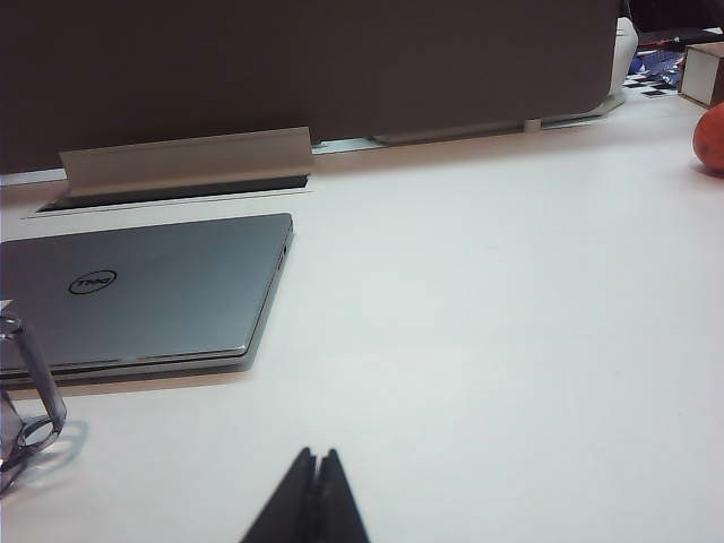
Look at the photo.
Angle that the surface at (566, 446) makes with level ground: 0°
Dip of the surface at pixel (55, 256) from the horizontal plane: 0°
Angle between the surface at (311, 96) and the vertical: 4°
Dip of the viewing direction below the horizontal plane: 30°
